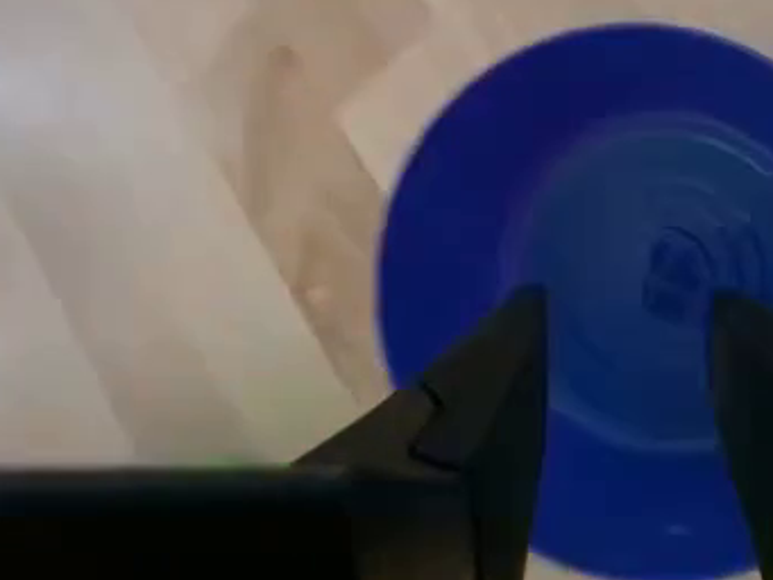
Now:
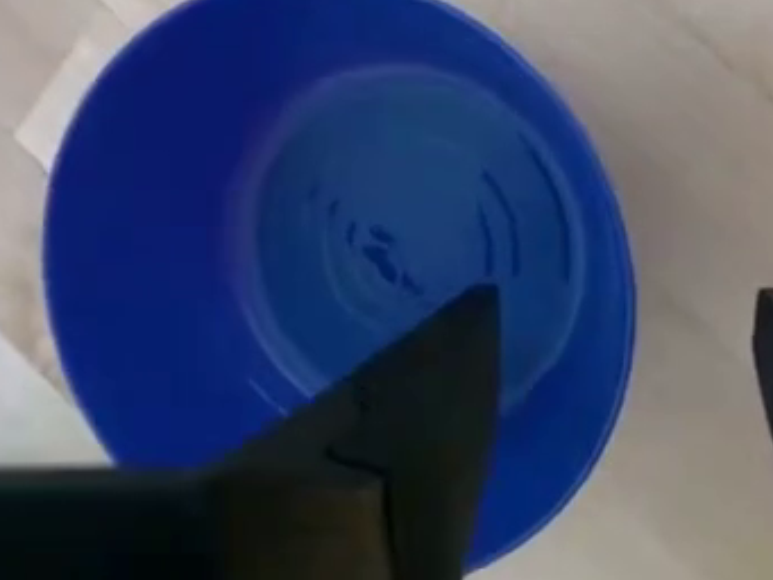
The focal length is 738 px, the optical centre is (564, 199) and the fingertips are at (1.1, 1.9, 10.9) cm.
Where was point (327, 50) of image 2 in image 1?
[659, 92]
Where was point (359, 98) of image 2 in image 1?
[653, 138]
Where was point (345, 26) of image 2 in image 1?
[689, 75]
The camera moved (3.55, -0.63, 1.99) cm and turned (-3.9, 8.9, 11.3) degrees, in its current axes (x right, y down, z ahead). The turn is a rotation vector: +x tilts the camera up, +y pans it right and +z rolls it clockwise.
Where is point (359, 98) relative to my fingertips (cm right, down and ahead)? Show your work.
In image 1: (653, 138)
Lens distortion: small
With the camera's turn undone = (653, 138) rotated by (3.9, -8.9, -11.3) degrees = (520, 83)
Shift in x = 520 - 359 = 161 px
Pixels from centre = 520 - 564 = -44 px
Depth = (focal length * move right - pixels from centre * move ahead) / shift = (738 * 3.55 - (-44) * 1.99) / 161 = (2619.9 - (-87.56)) / 161 = 2707.46 / 161 = 16.8 cm
Right of the camera = (x - centre x) * depth / focal length = (359 - 564) * 16.8 / 738 = -4.7 cm
Down from the camera = (y - centre y) * depth / focal length = (98 - 199) * 16.8 / 738 = -2.3 cm
From the fingertips = (right, down, depth) - fingertips = (-4.7, -2.3, 16.8) - (1.1, 1.9, 10.9) = (-5.8, -4.2, 5.9) cm
Between the fingers? no
